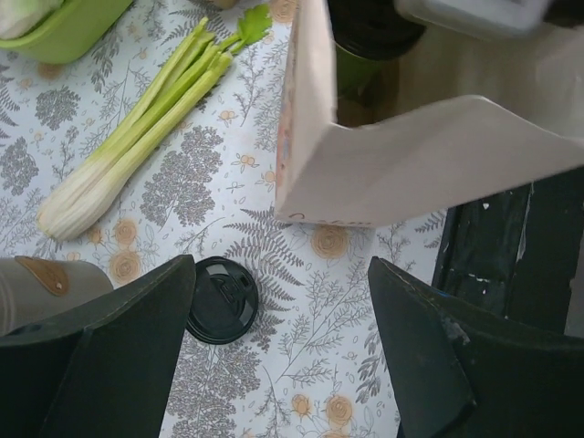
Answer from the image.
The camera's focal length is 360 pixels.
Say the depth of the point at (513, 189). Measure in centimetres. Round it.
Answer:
38 centimetres.
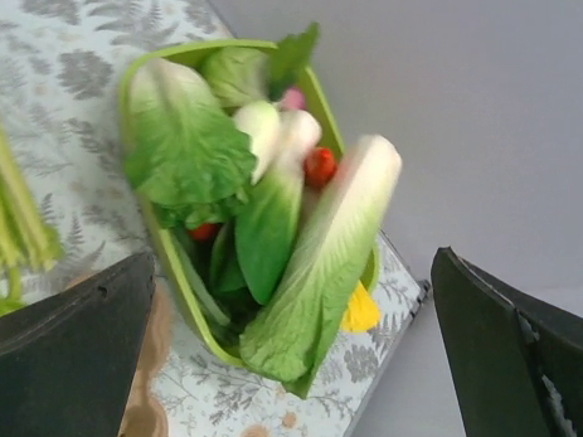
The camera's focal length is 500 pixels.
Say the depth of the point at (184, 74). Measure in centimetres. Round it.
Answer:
49 centimetres.
